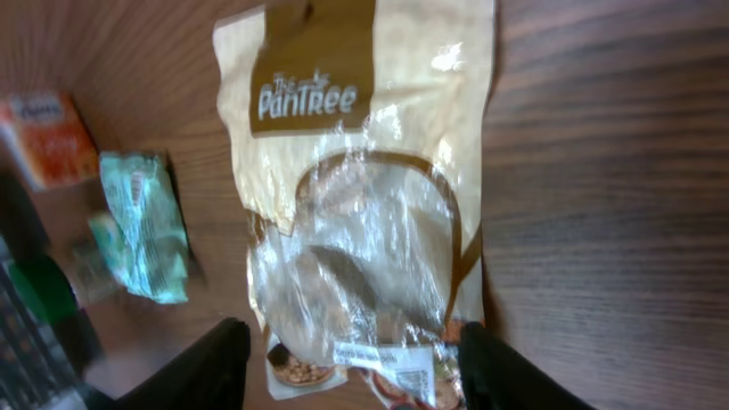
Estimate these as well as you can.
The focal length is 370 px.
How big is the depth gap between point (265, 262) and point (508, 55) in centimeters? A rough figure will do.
Approx. 7 cm.
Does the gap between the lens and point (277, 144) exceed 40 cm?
No.
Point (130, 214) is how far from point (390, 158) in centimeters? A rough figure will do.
Approx. 24 cm.
